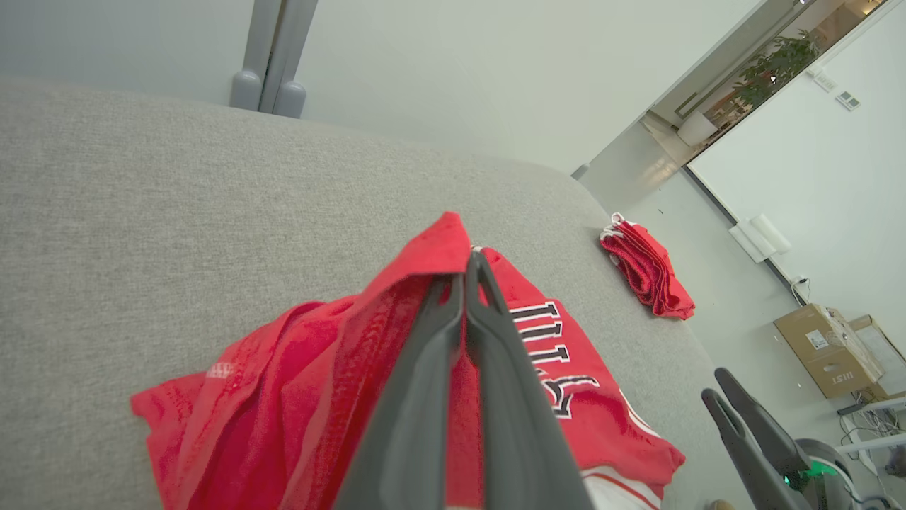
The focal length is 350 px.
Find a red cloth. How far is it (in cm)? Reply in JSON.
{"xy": [640, 257], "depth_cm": 48.2}
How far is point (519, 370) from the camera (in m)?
0.067
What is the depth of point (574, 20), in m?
0.689
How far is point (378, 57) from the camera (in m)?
0.599
